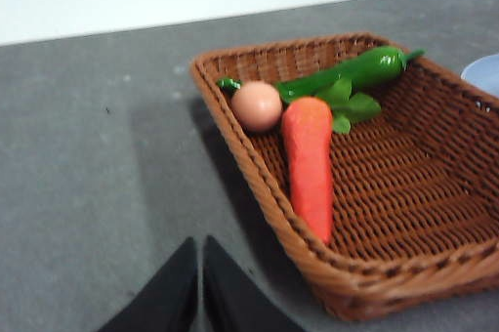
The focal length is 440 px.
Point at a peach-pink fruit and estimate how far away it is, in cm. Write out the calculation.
Location: (257, 105)
Opposite edges: (239, 88), (275, 124)
Apparent size = √((275 − 239)² + (124 − 88)²) = 51 px
Physical size ≈ 4.4 cm
Distance from the camera = focal length × physical size / apparent size = 440 × 4.4 / 51 = 38.0 cm
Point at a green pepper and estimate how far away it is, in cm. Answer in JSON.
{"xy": [350, 73], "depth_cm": 39.1}
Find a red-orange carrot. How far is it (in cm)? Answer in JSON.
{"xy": [311, 165], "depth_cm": 29.6}
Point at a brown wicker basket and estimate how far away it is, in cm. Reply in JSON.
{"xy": [428, 190], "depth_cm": 31.5}
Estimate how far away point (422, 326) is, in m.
0.238
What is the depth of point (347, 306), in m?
0.218
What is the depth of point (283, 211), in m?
0.227
